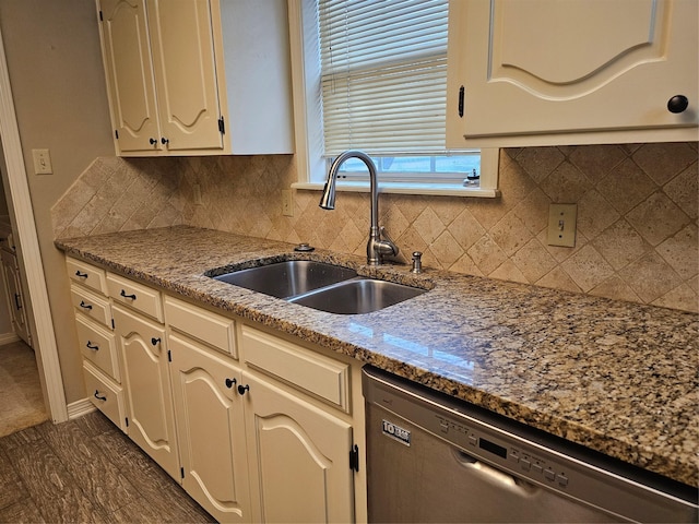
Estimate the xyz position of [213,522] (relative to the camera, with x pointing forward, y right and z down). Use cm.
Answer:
(179, -50, 96)

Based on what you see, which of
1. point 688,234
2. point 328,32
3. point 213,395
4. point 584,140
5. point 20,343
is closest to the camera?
point 584,140

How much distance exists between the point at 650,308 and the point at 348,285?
2.75ft

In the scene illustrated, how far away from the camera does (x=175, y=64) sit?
1927 mm

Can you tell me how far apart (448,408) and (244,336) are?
69 cm

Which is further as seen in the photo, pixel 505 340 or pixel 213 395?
pixel 213 395

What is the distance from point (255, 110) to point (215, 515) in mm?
1470

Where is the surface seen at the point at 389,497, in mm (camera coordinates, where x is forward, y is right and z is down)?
(1019, 84, 494)

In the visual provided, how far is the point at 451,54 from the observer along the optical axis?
108cm

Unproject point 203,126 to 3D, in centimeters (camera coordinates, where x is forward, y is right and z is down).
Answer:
(188, -57, -53)

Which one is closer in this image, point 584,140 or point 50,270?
point 584,140

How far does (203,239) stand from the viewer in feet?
7.45

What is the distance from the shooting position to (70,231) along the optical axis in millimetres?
2363

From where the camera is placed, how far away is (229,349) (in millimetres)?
1404

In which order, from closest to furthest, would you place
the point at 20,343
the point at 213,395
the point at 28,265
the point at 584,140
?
the point at 584,140 → the point at 213,395 → the point at 28,265 → the point at 20,343

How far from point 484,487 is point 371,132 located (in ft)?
4.38

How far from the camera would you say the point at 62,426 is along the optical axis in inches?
95.2

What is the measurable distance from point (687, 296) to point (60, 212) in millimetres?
2483

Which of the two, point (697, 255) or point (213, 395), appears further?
point (213, 395)

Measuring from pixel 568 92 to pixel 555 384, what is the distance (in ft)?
1.77

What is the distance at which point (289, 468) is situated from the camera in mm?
1297

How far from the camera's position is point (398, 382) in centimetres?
94

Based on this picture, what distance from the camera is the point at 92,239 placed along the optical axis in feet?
7.72
